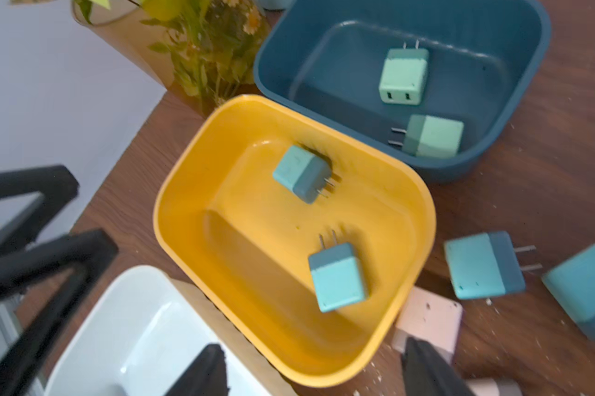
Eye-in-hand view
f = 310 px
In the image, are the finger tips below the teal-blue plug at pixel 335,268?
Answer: Yes.
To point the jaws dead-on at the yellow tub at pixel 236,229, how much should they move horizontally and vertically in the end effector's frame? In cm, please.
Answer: To center the yellow tub at pixel 236,229 on the tool axis, the gripper moves 7.7 centimetres to the left and 10.9 centimetres down.
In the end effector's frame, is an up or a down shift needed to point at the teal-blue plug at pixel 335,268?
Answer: Shift down.
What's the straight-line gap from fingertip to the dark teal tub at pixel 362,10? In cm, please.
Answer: That's about 35.9 centimetres.
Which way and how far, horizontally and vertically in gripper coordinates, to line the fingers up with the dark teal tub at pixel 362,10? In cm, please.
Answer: Move the gripper 6.4 centimetres to the right and 9.6 centimetres up.
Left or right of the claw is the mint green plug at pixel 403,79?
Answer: Right, judging by the image.
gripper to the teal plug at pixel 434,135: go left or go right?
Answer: The answer is right.
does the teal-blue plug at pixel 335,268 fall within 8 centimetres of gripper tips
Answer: no
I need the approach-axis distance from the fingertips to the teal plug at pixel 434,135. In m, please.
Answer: 0.209 metres or so.
